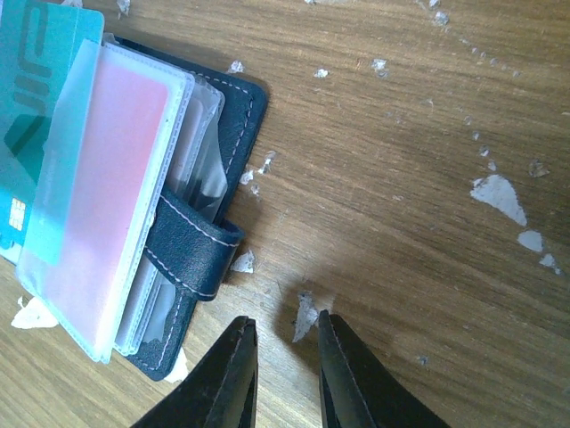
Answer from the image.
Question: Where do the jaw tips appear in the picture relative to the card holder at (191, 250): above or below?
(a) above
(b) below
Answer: (b)

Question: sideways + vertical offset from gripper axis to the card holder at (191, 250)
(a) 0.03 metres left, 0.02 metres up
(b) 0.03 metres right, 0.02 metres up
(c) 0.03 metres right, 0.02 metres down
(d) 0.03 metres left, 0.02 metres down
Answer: (a)

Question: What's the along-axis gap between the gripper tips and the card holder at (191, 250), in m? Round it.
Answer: 0.01 metres

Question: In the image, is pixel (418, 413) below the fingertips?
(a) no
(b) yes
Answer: (b)

